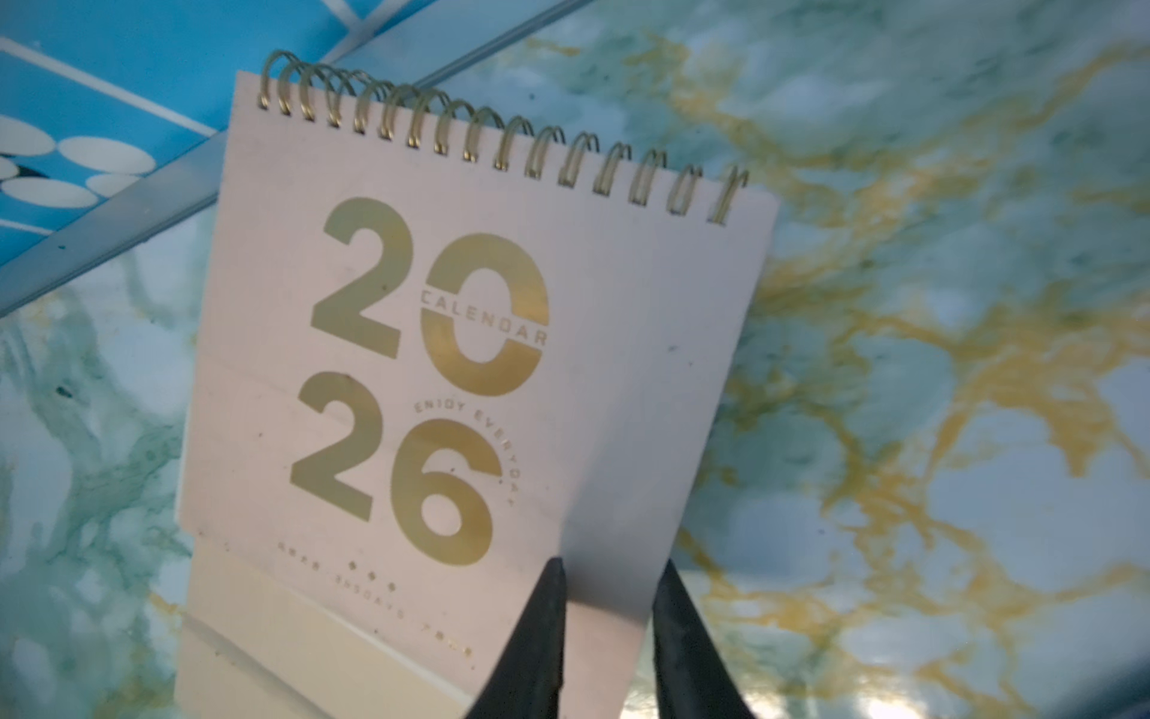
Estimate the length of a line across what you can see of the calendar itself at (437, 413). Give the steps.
True span ≈ 13.6 cm
Endpoints: (378, 638), (515, 117)
Apparent span = √((515 - 378)² + (638 - 117)²) = 539 px
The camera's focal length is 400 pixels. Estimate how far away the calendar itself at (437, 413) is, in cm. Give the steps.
Distance from the camera = focal length · true span / apparent span = 400 · 13.6 / 539 = 10.1 cm
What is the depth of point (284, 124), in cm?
10.5
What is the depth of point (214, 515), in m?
0.130
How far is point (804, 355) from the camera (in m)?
0.092
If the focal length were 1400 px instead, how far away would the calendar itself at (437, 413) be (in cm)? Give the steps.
Distance from the camera = focal length · true span / apparent span = 1400 · 13.6 / 539 = 35.3 cm
